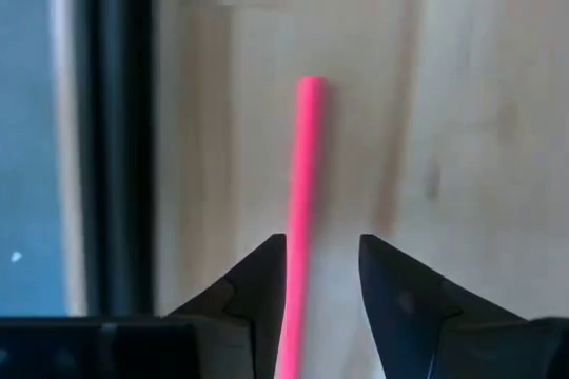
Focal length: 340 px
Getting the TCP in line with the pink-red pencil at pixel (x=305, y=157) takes 0.007 m to the left and 0.024 m up.
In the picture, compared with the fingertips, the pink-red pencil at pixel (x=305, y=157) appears higher.
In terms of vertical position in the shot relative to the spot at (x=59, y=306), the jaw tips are further up.
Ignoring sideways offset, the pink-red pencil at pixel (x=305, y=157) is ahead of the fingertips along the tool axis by 0.027 m.
